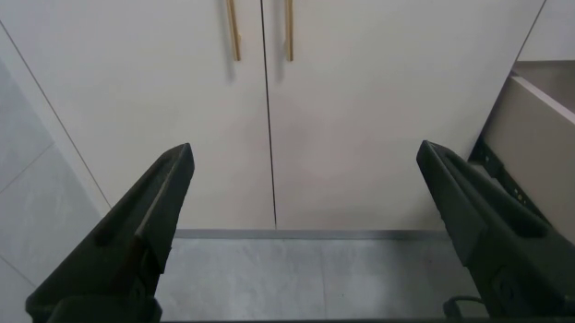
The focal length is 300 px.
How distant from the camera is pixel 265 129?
60.1 centimetres

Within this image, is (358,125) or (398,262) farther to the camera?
(398,262)

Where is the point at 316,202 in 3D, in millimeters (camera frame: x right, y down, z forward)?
(70, 101, 744)

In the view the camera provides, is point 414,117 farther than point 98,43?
Yes

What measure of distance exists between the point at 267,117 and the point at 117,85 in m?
0.270

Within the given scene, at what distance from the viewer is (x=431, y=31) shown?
47.9 cm

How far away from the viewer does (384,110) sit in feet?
1.880

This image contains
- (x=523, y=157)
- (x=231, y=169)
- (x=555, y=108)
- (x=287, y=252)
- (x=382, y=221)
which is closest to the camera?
(x=555, y=108)

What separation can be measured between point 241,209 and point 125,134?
312mm

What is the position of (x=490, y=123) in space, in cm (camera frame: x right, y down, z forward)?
(41.0, -7.7, 61.3)

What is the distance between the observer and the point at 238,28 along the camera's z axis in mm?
474

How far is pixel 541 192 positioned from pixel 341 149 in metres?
0.340

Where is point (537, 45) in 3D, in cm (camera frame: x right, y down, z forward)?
(40.6, -18.8, 49.4)

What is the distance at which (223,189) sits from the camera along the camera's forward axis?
2.325 ft

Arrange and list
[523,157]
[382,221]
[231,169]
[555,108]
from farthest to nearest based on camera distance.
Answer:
1. [382,221]
2. [231,169]
3. [523,157]
4. [555,108]

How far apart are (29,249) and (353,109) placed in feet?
2.170

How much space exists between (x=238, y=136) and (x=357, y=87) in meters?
0.246

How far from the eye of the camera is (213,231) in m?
0.889

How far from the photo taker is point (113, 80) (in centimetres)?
52.7

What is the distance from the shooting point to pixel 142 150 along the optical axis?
62.9 cm

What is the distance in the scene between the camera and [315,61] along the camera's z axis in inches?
20.16

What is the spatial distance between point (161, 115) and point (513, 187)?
661 mm

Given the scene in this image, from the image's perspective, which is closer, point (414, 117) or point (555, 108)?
point (555, 108)
